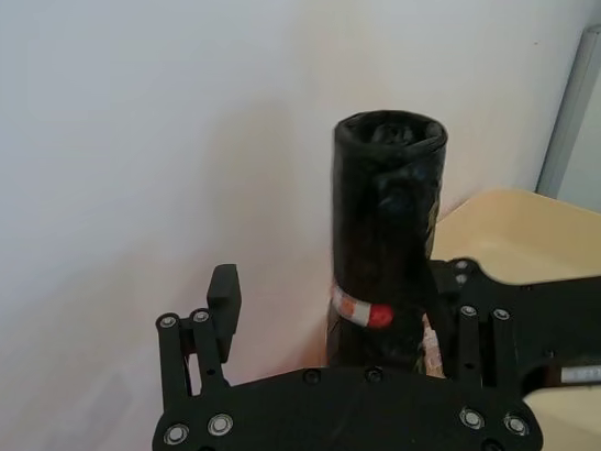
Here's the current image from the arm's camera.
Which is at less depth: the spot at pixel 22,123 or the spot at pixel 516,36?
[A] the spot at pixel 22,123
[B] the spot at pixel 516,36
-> A
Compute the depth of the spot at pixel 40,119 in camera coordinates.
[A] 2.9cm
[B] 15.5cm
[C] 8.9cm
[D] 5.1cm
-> B
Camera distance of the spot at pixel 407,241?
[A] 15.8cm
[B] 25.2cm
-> A
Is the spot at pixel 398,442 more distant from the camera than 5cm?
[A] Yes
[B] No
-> A
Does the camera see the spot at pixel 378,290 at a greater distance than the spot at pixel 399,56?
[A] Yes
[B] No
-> B
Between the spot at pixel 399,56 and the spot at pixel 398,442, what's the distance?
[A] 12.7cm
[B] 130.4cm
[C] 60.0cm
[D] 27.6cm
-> D
